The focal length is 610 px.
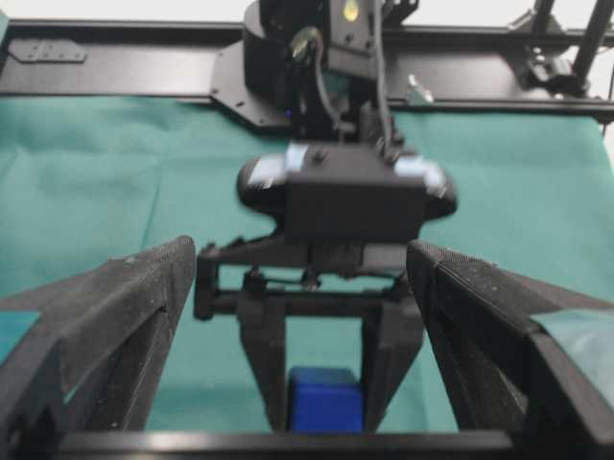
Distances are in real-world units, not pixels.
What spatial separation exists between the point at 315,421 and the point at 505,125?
1.584ft

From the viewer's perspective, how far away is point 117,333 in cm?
11.0

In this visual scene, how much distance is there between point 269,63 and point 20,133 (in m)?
0.275

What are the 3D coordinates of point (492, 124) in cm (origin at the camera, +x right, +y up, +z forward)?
(21.5, 11.2, 66.9)

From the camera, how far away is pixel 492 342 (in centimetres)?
11.2

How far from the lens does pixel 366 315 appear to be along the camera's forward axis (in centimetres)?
29.3

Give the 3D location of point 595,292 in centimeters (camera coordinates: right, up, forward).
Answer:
(25.7, -5.7, 52.4)

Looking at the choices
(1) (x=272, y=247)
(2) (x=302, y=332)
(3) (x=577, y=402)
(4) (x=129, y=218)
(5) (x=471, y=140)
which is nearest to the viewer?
(3) (x=577, y=402)

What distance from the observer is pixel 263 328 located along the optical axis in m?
0.281

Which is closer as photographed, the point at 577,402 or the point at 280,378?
the point at 577,402

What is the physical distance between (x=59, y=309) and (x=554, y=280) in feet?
1.662

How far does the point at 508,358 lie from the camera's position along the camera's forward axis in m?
0.106

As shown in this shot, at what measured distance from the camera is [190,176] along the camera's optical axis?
0.613m

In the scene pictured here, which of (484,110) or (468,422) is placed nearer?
(468,422)

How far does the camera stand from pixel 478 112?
0.683m

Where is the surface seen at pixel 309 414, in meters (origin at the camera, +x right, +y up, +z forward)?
(0.006, -0.090, 0.291)

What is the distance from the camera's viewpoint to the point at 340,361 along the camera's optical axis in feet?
1.565

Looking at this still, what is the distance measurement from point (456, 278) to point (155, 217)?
1.568ft

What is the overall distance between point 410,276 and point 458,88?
612 mm

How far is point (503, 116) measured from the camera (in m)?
0.678

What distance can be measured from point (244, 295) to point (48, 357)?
7.91 inches

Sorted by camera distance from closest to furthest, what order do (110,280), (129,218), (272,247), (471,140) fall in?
(110,280), (272,247), (129,218), (471,140)

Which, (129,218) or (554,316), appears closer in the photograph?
(554,316)
